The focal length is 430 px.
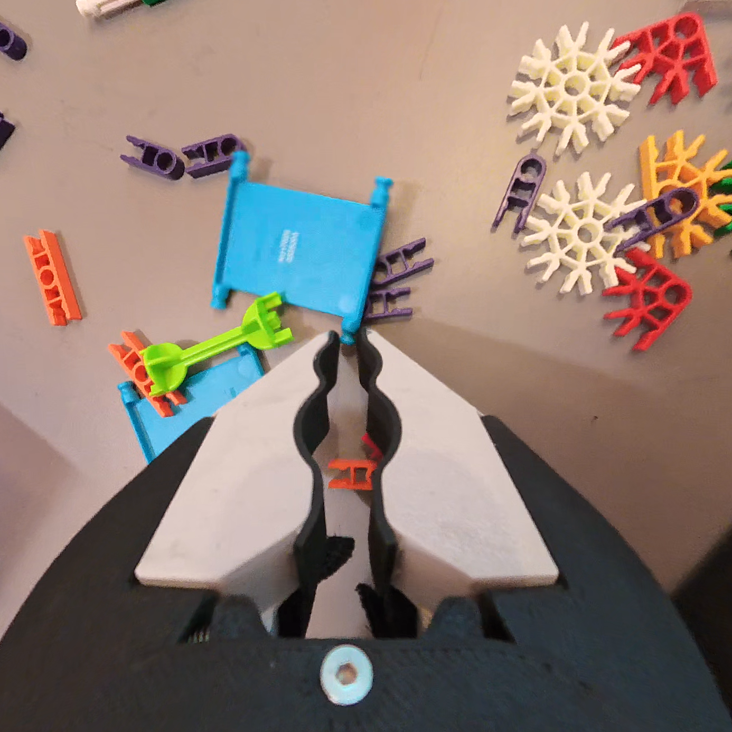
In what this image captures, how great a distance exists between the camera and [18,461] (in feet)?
0.587

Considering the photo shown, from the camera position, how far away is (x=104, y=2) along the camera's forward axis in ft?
0.536

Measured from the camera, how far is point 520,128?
0.149 m

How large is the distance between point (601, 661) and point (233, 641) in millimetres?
46

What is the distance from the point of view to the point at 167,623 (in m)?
0.056

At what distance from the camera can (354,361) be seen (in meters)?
0.158

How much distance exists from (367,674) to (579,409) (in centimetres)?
12.4

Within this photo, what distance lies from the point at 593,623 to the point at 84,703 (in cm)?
6.3

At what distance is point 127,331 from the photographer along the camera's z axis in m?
0.168

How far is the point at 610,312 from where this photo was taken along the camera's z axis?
14.1cm

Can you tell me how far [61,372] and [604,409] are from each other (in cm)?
21.2

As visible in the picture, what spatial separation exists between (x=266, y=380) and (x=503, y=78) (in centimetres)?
13.1

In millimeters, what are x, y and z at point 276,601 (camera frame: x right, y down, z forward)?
(-16, 41, 71)

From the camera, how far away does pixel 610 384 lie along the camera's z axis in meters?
0.146

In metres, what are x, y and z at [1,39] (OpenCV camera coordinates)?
(-0.148, -0.132, 0.172)

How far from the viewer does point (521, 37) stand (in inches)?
5.84

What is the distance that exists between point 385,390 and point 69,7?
0.673ft

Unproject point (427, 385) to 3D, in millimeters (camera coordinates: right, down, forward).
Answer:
(15, 5, 106)
